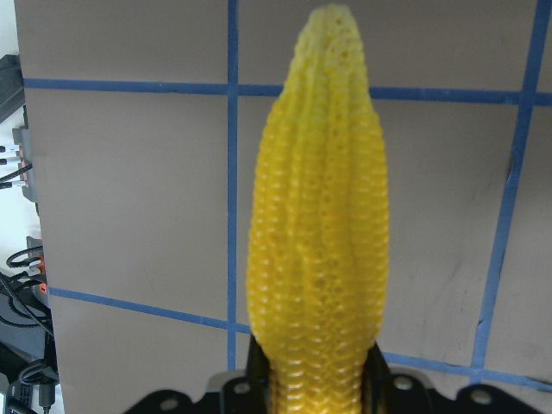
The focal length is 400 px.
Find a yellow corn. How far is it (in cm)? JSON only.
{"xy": [316, 265], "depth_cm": 11.1}
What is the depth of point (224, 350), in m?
0.429
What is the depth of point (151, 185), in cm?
40.4
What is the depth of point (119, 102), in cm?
39.2
